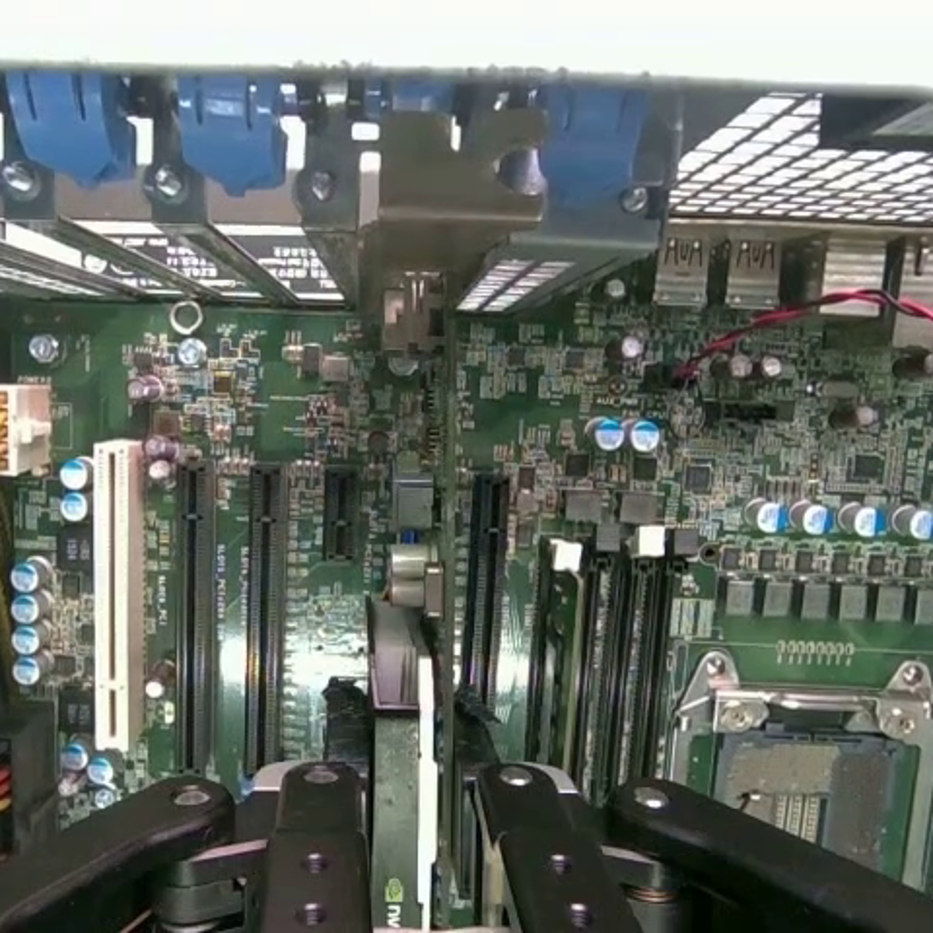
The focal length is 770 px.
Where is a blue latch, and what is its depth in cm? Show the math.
Position in the image: (61, 117)
Edges: (14, 128), (133, 128)
Span in pixels = 133 - 14 = 119 px
Physical span ~ 1.4 cm
Distance = focal length * physical span / span in pixels = 770 * 1.4 / 119 = 9.1 cm
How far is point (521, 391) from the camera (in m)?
0.211
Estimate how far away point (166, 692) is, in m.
0.221
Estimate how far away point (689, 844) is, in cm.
9.0
